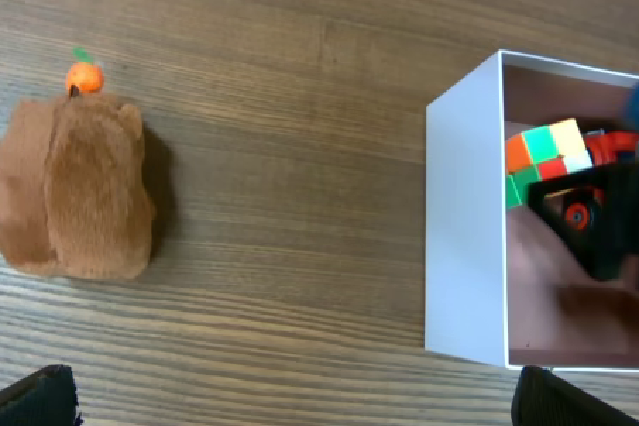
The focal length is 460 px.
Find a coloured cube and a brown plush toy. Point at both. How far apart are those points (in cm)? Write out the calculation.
Coloured cube: pixel (539, 140), depth ~ 30.3 cm
Brown plush toy: pixel (72, 210), depth ~ 21.9 cm
Difference across the image ~ 27.3 cm
Depth difference = 30.3 - 21.9 = 8.4 cm
Distance = sqrt(difference across the image**2 + depth difference**2) = sqrt(27.3**2 + 8.4**2) = 28.6 cm
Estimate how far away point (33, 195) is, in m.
0.214
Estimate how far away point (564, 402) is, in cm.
7.8
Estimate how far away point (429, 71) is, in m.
0.374
